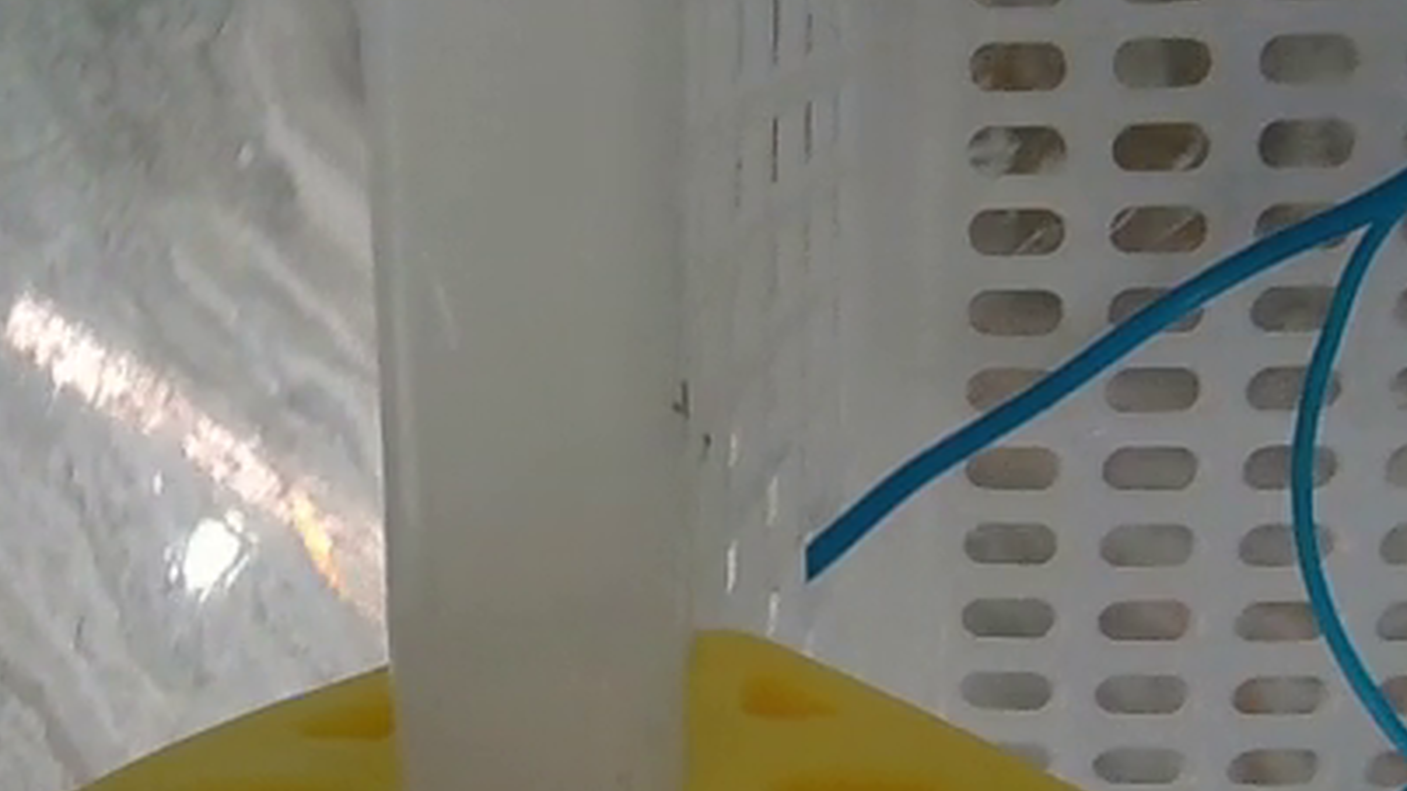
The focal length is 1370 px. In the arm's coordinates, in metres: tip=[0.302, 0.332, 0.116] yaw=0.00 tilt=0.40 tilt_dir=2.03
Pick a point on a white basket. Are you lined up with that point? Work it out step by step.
White basket: pixel (498, 57)
Going straight down, the gripper lands at: (548, 715)
Gap right in the picture ≈ 0.003 m
Gap up in the picture ≈ 0.044 m
Picture right, in the arm's axes = (cos(yaw), sin(yaw)) = (cos(0.00), sin(0.00)) = (1.000, 0.000)
Picture up, in the arm's axes = (-sin(yaw), cos(yaw)) = (0.000, 1.000)
Move = gap right × picture right + gap up × picture up = 0.003 × (1.000, 0.000) + 0.044 × (0.000, 1.000) = (0.003, 0.044) m
Goal = tip + move = (0.302, 0.332) + (0.003, 0.044) = (0.305, 0.376) m
Length of the move = √(0.003² + 0.044²) = 0.044 m
Lined up (within 0.02 m)? 0.044 ≥ 0.02, so no
